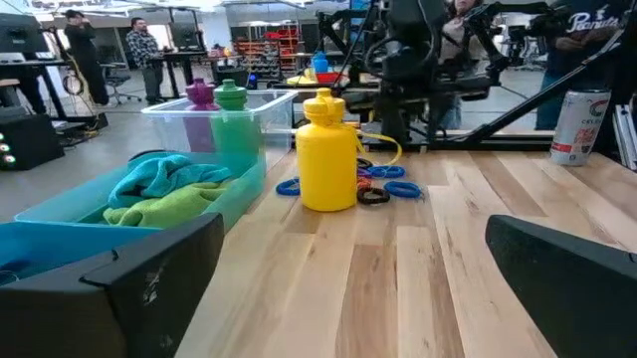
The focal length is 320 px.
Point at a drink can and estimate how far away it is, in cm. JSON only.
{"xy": [575, 125], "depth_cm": 62.2}
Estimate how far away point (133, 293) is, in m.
0.061
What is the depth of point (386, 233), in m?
0.440
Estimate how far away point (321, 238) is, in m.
0.436
